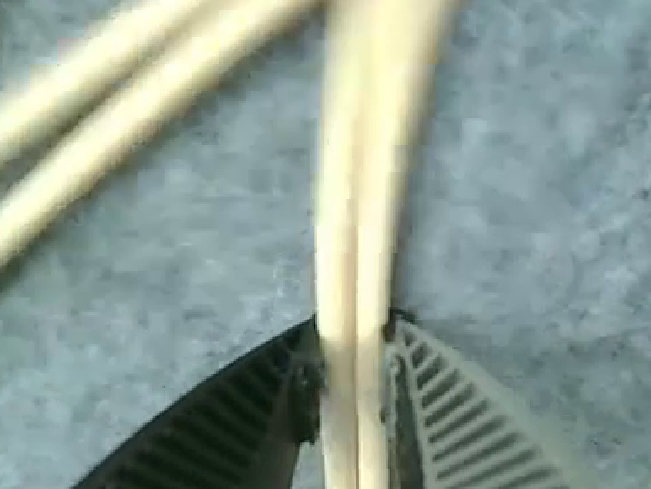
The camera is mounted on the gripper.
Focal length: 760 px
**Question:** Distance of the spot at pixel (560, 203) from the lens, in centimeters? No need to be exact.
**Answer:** 11 centimeters.

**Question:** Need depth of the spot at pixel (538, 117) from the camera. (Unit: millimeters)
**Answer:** 102 millimeters.

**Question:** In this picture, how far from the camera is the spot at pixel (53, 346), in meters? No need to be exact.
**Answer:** 0.13 meters.

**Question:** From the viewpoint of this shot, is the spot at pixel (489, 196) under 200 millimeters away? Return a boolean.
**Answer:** True

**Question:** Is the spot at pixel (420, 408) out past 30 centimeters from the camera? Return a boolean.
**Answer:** False

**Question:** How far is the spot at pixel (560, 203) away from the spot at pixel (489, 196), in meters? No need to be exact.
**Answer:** 0.01 meters.

